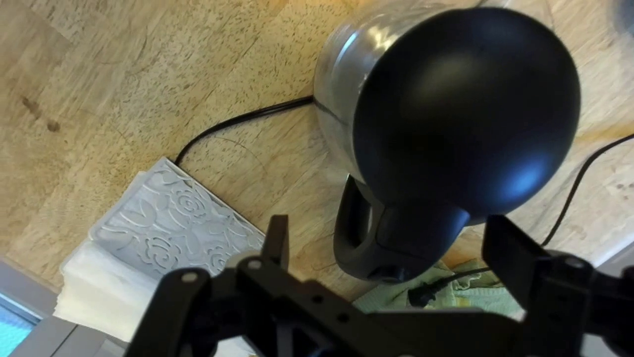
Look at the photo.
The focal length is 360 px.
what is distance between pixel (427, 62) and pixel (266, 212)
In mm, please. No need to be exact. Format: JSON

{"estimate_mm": 291}

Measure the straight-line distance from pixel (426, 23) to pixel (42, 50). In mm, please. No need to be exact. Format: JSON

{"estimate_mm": 374}

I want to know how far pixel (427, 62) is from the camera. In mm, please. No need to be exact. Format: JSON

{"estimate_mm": 168}

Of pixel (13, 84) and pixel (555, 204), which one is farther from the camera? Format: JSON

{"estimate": "pixel (555, 204)"}

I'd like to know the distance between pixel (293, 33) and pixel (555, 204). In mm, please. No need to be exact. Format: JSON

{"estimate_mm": 351}

